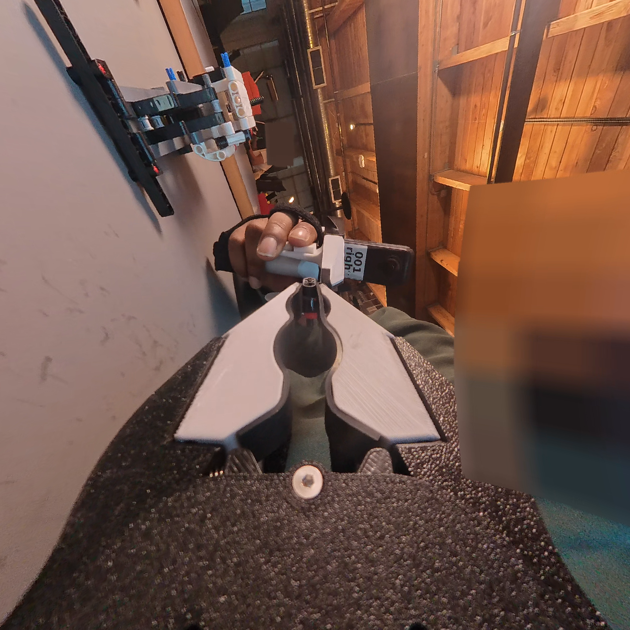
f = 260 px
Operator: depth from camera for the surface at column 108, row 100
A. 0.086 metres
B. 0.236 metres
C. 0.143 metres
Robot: C. 0.143 metres
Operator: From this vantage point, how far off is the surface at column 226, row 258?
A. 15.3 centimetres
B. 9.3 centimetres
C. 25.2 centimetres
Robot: C. 25.2 centimetres
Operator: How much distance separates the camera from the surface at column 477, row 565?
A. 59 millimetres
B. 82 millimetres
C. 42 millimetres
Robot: C. 42 millimetres
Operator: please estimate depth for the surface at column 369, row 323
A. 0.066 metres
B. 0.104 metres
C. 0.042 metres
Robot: B. 0.104 metres
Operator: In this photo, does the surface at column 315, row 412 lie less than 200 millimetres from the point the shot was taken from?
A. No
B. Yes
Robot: A. No
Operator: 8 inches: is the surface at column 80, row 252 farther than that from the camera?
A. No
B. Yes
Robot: A. No
